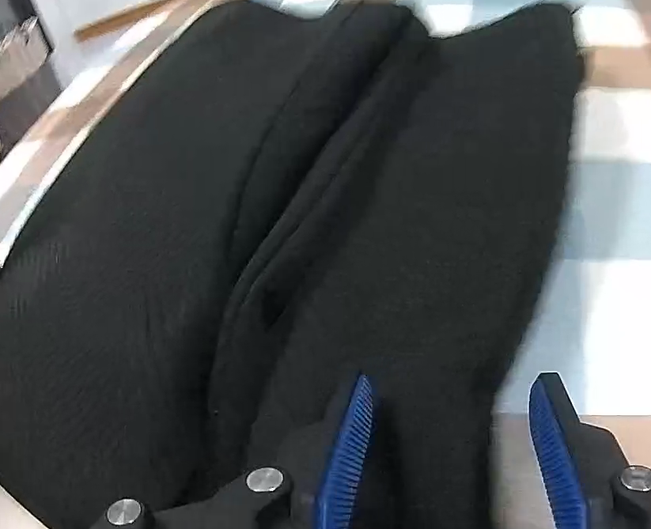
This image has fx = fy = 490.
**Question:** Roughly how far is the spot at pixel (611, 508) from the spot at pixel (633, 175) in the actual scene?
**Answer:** 198 mm

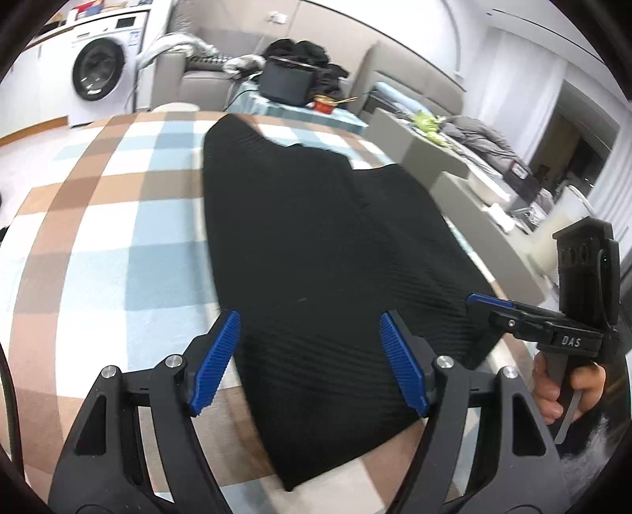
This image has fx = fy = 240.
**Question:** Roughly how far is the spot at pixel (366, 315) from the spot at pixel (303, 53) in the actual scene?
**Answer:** 2792 mm

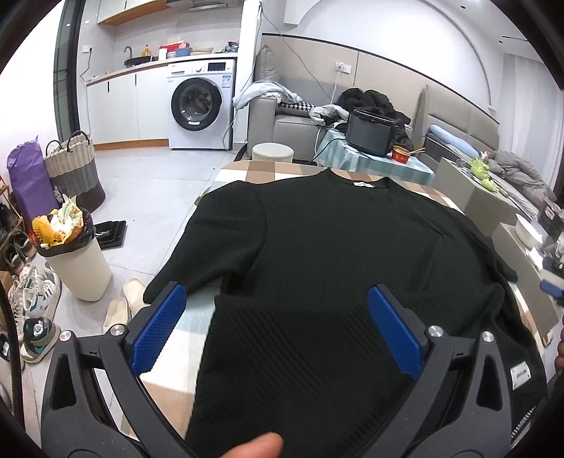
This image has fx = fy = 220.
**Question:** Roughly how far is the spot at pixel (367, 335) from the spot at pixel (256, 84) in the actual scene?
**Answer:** 1977 mm

